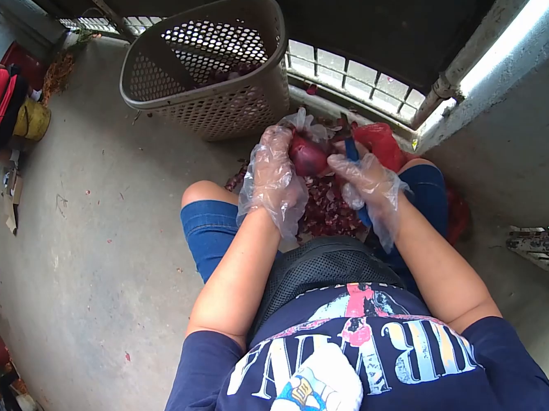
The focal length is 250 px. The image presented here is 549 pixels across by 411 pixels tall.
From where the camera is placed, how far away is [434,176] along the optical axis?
16.84 inches

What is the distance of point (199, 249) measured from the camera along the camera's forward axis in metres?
0.427

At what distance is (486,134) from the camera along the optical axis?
1.229ft

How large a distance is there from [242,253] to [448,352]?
254 mm

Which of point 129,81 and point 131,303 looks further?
point 131,303

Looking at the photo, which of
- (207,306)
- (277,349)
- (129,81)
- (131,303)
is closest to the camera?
(277,349)

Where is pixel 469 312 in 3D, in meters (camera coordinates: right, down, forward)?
(0.247, 0.141, 0.229)

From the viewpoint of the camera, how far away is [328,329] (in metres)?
0.228

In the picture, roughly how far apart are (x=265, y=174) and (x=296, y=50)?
850 mm

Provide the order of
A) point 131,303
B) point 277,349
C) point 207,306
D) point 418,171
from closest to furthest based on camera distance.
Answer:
point 277,349 → point 207,306 → point 418,171 → point 131,303

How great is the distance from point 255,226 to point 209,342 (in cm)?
15.5

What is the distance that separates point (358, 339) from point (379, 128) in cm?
59.8

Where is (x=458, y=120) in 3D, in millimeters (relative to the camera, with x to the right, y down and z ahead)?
(430, -202, 455)

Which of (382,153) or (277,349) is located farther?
(382,153)

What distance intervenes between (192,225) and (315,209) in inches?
16.93

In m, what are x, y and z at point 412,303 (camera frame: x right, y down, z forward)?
(0.178, 0.131, 0.277)

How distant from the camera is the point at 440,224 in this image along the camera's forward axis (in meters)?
0.431

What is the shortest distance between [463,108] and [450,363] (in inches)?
22.03

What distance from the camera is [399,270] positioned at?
1.144 feet

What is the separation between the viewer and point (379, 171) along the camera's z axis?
0.304 metres

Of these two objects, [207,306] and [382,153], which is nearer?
[207,306]

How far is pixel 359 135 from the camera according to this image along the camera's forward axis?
2.298ft

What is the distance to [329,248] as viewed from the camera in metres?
0.343
